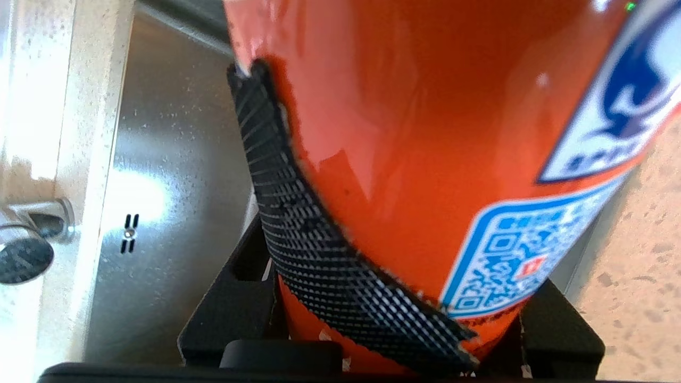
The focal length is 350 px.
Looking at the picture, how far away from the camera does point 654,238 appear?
132mm

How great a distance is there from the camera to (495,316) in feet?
0.23

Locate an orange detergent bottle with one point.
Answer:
(426, 133)

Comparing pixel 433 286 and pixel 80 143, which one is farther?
pixel 80 143

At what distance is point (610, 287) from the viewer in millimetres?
139

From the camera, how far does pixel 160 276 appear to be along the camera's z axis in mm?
440

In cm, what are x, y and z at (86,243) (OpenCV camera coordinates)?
(-26.7, 5.1, 36.0)

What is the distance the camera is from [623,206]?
13.8 cm

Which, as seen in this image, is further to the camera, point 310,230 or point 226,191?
point 226,191

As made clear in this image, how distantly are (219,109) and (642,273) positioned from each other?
420 mm

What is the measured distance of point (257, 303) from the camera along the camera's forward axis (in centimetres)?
8.3

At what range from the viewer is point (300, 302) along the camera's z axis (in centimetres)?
7.6

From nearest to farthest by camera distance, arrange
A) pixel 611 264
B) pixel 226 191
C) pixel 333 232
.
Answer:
1. pixel 333 232
2. pixel 611 264
3. pixel 226 191

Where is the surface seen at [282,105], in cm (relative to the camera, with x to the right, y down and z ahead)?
(-0.9, -1.4, 5.2)

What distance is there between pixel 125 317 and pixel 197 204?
0.533 ft

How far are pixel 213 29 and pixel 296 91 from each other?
38.1cm

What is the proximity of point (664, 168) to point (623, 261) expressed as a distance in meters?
0.04

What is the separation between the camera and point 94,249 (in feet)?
1.21
